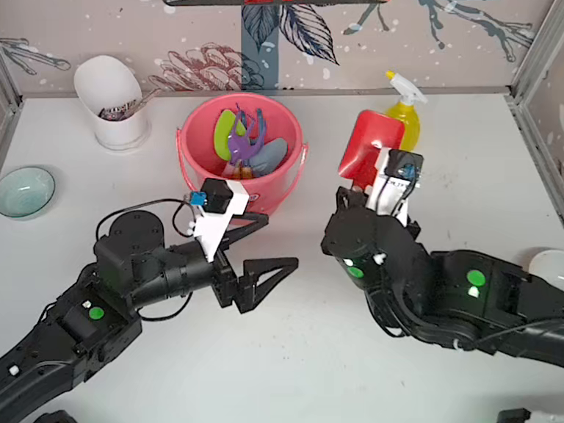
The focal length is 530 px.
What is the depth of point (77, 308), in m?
0.565
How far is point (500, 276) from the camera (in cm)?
48.5
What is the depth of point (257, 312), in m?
0.628
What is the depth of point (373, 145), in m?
0.661
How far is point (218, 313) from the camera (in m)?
0.909
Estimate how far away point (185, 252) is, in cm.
62.9
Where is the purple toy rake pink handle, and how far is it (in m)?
(247, 136), 0.983 m
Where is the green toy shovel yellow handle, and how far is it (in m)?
(221, 132), 0.998 m
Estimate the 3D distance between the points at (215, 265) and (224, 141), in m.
0.411
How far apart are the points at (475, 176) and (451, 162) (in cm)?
5.4
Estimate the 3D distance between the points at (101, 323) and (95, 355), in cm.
3.2
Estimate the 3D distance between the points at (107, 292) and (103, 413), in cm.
33.7
